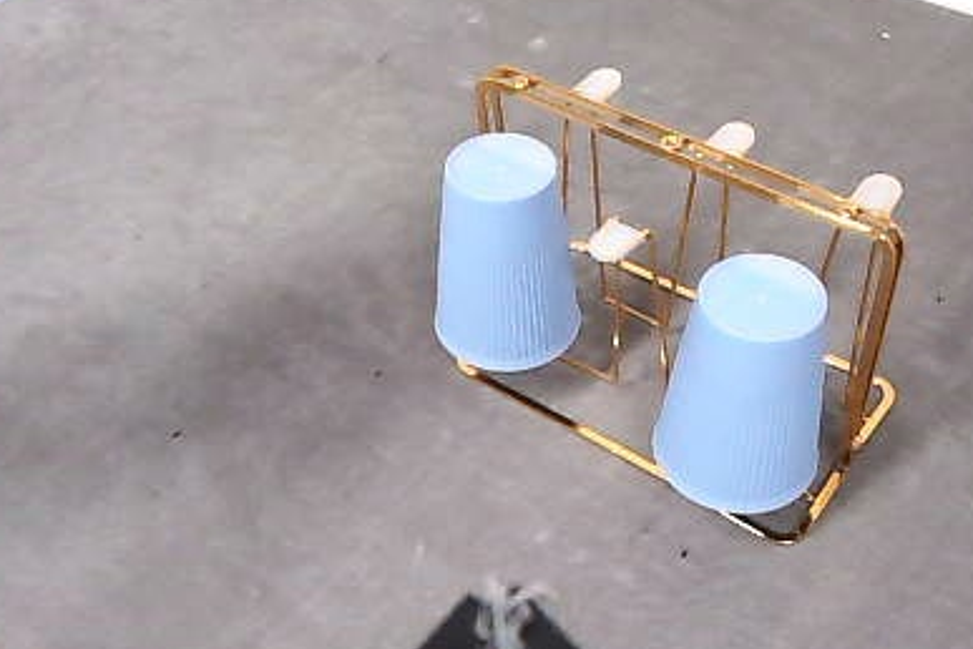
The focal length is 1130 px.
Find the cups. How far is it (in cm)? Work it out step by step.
Location: (506, 255)
Endpoints: (509, 134), (509, 373)
Size in the image = 373 - 134 = 239 px
Physical size ≈ 12.1 cm
Distance = focal length * physical size / size in the image = 1130 * 12.1 / 239 = 57.2 cm
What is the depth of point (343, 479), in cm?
62.2
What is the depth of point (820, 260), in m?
0.699
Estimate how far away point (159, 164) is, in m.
0.798
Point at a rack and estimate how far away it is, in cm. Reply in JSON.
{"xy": [878, 303], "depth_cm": 50.4}
